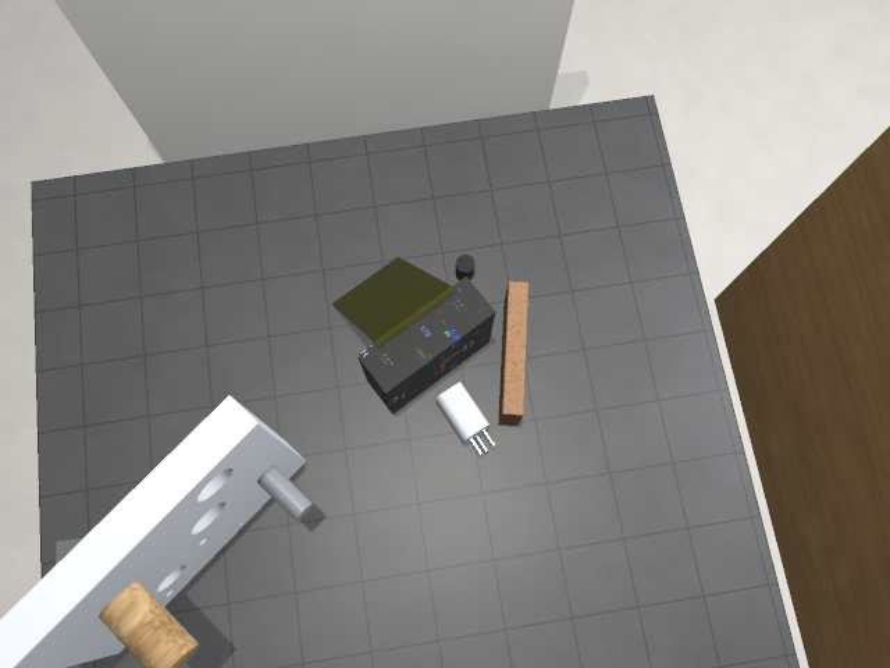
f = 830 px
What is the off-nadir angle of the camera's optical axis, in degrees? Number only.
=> 16
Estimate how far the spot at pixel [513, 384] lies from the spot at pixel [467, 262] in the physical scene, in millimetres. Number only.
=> 123
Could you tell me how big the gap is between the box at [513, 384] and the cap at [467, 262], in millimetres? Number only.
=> 35
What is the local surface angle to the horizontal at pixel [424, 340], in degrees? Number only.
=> 0
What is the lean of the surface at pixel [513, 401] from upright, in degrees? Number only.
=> 90
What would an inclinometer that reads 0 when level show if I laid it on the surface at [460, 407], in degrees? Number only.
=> 0
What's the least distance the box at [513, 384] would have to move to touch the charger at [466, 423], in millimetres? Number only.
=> 10
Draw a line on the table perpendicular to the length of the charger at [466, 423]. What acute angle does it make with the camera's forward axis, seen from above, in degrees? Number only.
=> 57
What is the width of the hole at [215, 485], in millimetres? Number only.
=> 30
